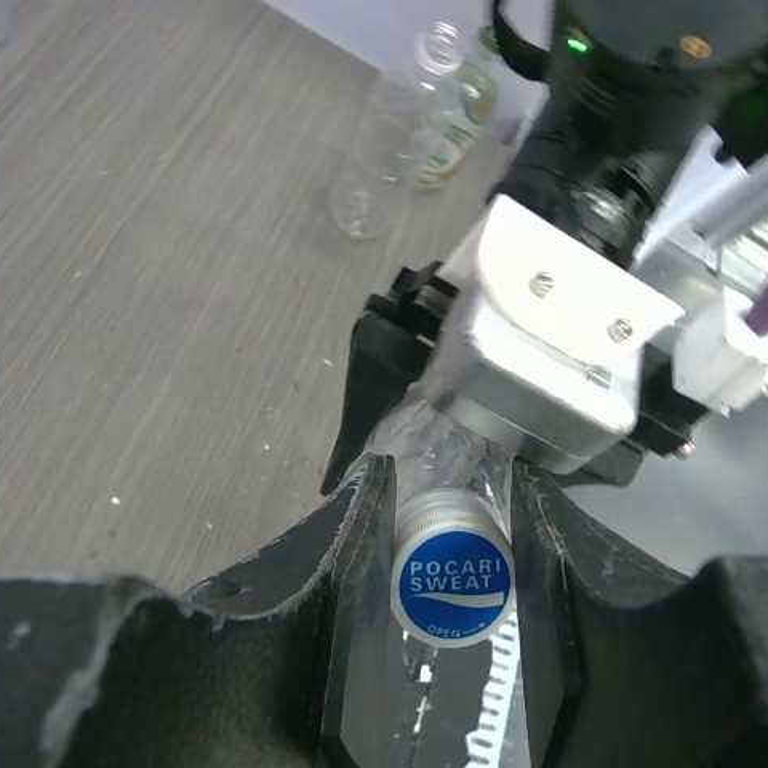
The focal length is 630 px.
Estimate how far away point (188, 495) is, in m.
0.43
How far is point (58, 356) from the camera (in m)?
0.43
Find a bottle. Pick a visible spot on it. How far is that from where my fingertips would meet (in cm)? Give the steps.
Where the fingertips would meet: pixel (453, 464), depth ≈ 14.9 cm
Bottle: pixel (407, 111), depth ≈ 45.8 cm
Ahead = object depth - fingertip depth = 45.8 - 14.9 = 30.9 cm
Right of the fingertips ≈ -4.1 cm
Down from the fingertips ≈ -22.0 cm
Straight-line distance = √(ahead² + right² + down²) = √(30.9² + (-4.1)² + (-22.0)²) = 38.2 cm
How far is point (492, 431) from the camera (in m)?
0.13
